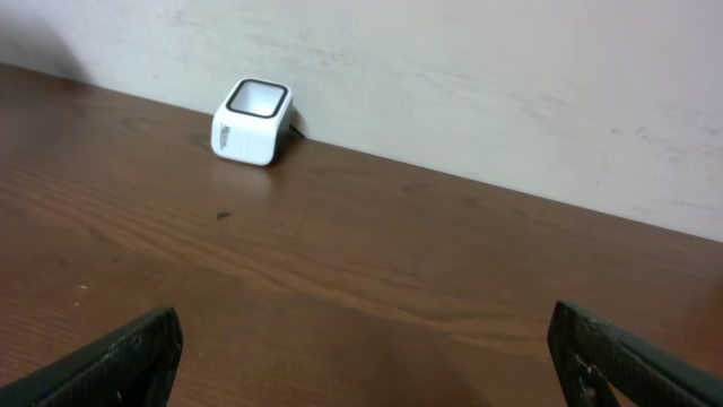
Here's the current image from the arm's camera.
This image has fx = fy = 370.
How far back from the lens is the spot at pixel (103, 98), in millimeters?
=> Roughly 607 millimeters.
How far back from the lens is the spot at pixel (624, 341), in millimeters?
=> Roughly 71 millimeters.
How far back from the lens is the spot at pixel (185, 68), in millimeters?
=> Roughly 606 millimeters.
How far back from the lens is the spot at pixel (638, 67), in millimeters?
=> Roughly 486 millimeters.
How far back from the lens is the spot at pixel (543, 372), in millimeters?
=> Roughly 303 millimeters.
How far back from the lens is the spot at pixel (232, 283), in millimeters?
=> Roughly 321 millimeters.
